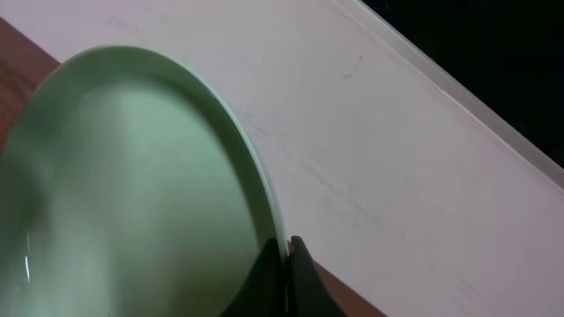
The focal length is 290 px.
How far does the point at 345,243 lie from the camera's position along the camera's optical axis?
0.503m

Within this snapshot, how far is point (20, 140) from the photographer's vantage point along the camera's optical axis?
0.156 meters

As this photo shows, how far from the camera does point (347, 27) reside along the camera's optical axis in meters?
0.397

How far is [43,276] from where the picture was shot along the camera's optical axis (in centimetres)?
15.5

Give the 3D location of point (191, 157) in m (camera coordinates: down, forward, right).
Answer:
(0.000, 0.130, -0.040)

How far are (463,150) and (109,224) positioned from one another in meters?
0.459

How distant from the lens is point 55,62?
0.469 m

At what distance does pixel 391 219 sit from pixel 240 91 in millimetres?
323

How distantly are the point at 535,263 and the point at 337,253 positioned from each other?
32.0 centimetres

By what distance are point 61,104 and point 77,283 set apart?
0.314 feet

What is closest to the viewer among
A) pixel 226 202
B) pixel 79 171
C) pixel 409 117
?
pixel 226 202

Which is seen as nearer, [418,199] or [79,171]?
[79,171]

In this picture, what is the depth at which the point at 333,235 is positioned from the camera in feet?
1.645

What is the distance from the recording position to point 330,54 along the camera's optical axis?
1.335 feet

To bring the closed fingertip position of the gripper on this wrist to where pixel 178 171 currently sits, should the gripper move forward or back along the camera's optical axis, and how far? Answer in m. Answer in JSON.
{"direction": "forward", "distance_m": 0.036}

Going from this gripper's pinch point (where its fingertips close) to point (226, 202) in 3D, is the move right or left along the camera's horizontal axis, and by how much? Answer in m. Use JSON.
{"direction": "left", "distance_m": 0.023}

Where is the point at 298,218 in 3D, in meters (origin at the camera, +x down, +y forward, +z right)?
(0.108, 0.501, 0.033)

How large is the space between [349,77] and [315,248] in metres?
0.302

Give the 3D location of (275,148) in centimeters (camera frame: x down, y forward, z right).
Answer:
(-1.4, 46.1, -0.7)

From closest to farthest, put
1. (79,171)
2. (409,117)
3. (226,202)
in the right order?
(226,202) → (79,171) → (409,117)

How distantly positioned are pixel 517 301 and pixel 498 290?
4.1cm

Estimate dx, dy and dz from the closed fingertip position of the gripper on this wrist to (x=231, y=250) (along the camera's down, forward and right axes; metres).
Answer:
(0.005, 0.028, -0.021)

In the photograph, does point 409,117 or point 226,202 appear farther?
point 409,117

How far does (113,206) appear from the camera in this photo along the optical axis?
0.486 feet

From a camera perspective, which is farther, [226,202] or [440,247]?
[440,247]

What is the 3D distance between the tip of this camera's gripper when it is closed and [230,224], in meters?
0.037

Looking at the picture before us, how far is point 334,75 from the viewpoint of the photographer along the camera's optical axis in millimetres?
414
